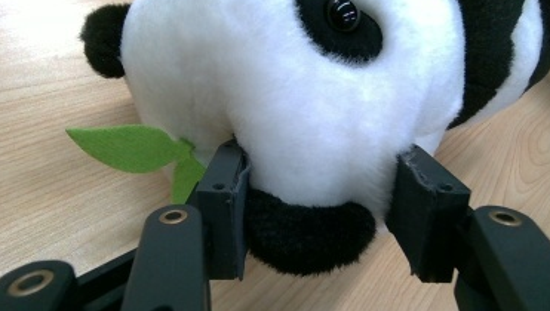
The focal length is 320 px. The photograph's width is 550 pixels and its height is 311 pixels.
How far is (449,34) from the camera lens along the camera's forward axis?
0.094m

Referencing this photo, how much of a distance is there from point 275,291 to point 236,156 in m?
0.075

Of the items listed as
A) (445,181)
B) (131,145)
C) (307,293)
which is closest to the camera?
(445,181)

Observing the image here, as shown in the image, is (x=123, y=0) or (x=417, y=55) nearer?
(x=417, y=55)

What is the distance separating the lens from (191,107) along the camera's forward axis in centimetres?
10.0

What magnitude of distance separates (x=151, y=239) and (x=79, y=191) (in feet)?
0.303

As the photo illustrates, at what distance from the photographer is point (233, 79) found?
0.275 feet

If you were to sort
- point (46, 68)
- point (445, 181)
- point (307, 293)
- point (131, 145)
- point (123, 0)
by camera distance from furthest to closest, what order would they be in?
point (123, 0), point (46, 68), point (307, 293), point (131, 145), point (445, 181)

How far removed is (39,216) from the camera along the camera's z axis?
12.7 centimetres

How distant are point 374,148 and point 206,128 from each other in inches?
2.02

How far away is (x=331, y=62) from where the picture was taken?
8.3 cm

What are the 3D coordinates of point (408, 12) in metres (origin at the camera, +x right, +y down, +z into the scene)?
(0.038, -0.041, 0.091)

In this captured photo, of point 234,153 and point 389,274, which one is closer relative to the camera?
point 234,153

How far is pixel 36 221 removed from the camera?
0.126 m

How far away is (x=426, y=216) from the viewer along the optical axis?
7.3 cm

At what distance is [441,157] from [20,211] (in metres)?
0.232

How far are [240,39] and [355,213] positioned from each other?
0.059 metres

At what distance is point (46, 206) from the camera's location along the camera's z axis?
0.130 metres

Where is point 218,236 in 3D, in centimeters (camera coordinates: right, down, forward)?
(-1.3, 1.9, 7.6)

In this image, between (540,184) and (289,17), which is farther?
(540,184)

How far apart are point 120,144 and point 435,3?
0.107 meters

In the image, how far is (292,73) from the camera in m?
0.090

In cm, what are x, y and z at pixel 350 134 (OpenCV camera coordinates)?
(2.0, -0.6, 8.3)
